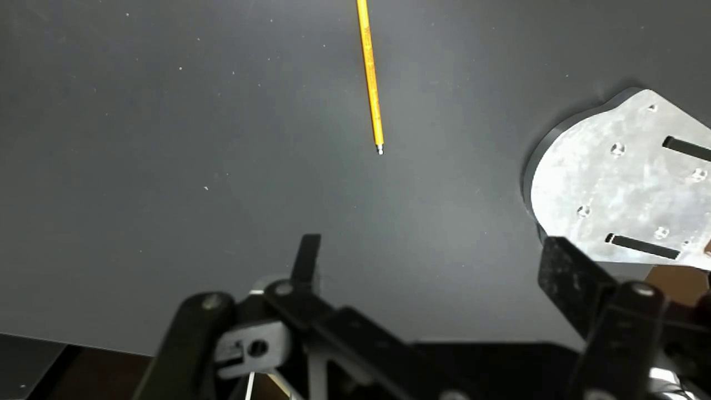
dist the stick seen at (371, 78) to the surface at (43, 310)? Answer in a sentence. From the stick seen at (371, 78) to the surface at (43, 310) it is 0.442 m.
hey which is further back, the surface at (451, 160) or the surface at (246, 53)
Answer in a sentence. Ranking the surface at (451, 160) and the surface at (246, 53) by depth, the farther comes out as the surface at (451, 160).
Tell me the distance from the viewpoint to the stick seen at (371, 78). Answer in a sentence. Relative to the camera, the stick seen at (371, 78) sits at a depth of 0.379 m.
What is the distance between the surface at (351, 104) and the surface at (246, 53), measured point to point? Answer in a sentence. Going straight from the surface at (351, 104) to the surface at (246, 53) covers 0.105 m.
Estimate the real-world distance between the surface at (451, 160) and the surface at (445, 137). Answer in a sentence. The 3D distance between the surface at (451, 160) and the surface at (445, 137) comes to 0.026 m.
